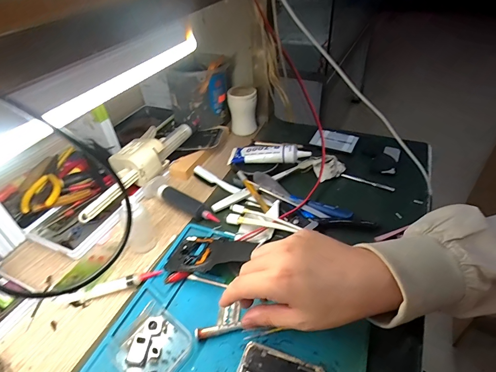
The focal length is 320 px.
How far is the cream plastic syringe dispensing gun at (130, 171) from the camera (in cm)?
49.5
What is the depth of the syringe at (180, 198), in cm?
46.4
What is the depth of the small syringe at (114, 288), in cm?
36.6
